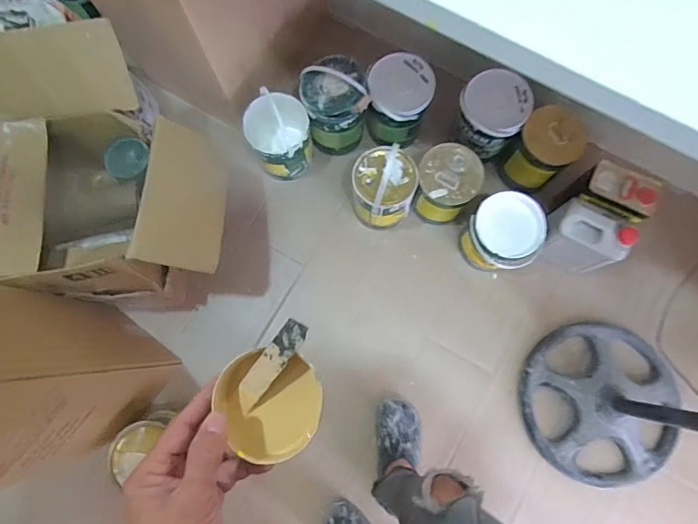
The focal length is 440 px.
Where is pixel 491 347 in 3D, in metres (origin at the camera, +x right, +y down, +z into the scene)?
(0.382, 0.228, 1.182)

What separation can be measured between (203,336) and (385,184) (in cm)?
64.9

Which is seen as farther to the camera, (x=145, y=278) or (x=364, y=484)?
(x=364, y=484)

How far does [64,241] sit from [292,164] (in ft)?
1.884

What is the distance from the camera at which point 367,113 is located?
49.02 inches

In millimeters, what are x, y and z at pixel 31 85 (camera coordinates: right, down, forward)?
(-724, -402, 1006)

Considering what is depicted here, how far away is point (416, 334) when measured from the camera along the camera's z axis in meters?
1.224

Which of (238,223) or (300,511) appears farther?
(238,223)

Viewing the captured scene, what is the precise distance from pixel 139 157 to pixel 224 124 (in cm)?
35.3

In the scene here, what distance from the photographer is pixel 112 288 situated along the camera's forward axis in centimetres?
101.5

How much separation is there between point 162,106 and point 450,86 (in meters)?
0.847

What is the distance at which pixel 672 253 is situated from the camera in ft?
4.014

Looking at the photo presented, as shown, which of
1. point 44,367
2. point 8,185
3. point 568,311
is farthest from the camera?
point 568,311

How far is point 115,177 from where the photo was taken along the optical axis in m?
1.068

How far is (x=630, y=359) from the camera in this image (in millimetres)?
1134

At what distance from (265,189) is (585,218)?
85.3 cm

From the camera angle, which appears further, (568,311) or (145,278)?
(568,311)

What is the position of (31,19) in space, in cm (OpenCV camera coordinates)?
(-67.2, -51.3, 93.4)

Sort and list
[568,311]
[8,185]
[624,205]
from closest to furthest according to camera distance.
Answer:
[8,185]
[624,205]
[568,311]

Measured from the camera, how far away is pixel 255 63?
3.923 feet

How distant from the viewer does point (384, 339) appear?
1.229 m

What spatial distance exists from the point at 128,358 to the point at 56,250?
0.290 m

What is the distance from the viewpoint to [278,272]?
126.7 cm
